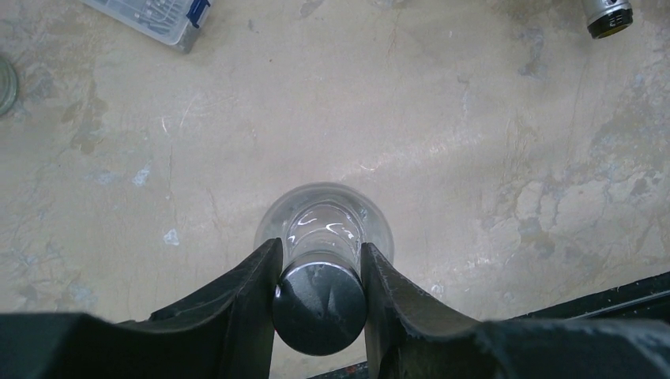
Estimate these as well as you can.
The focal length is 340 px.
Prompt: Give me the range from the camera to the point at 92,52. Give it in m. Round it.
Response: Looks like 0.35 m.

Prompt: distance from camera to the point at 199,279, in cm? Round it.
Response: I'd say 35 cm.

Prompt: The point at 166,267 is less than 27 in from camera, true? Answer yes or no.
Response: yes

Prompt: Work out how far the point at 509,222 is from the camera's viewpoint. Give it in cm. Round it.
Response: I'd estimate 36 cm.

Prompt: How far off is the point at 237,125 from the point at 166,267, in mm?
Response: I get 164 mm.

